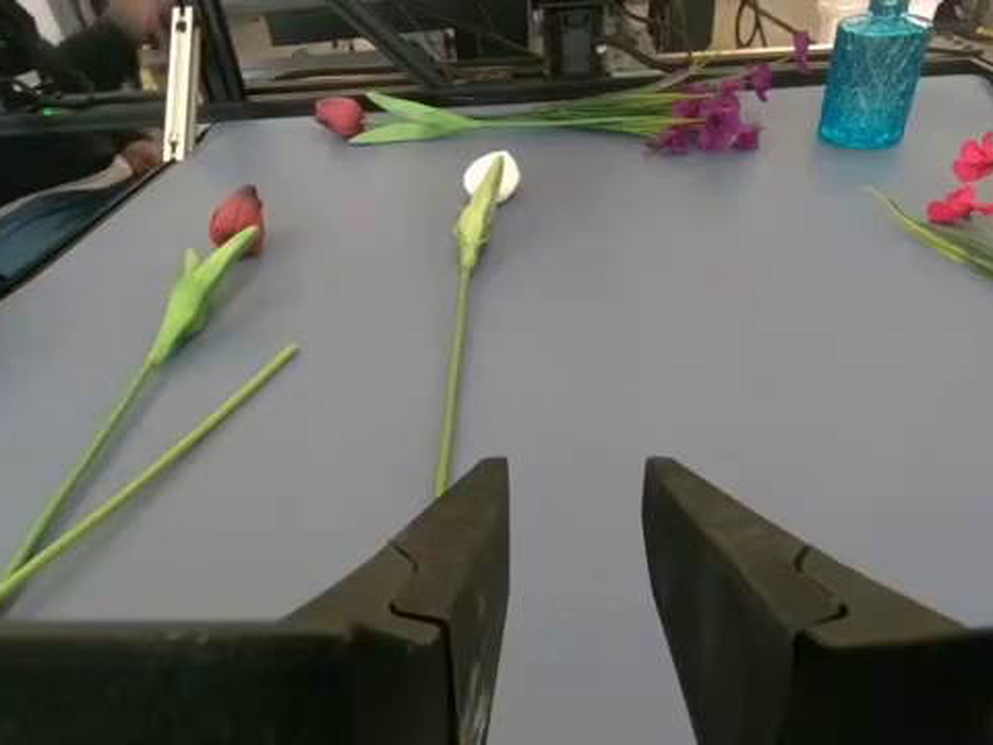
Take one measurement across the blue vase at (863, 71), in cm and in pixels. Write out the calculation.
Physical size: about 6.1 cm
Edges: (832, 65), (917, 82)
Size in pixels = sqrt((917 - 832)^2 + (82 - 65)^2) = 87 px
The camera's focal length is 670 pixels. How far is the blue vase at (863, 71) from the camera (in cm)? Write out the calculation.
Distance from the camera = focal length * physical size / size in pixels = 670 * 6.1 / 87 = 47.0 cm
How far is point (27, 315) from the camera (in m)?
0.386
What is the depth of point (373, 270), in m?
0.404
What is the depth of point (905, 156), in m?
0.489
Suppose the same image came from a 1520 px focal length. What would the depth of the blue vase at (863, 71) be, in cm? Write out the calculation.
Distance from the camera = focal length * physical size / size in pixels = 1520 * 6.1 / 87 = 106.6 cm
